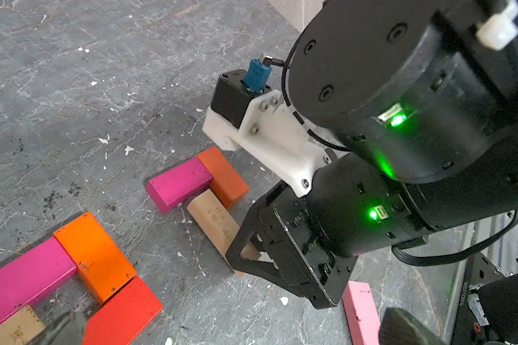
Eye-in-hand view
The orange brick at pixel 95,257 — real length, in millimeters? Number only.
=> 58
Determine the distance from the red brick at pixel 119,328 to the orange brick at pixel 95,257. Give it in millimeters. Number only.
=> 49
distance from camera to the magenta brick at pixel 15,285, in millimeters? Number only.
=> 189
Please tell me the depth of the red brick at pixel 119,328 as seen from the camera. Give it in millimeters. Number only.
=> 199
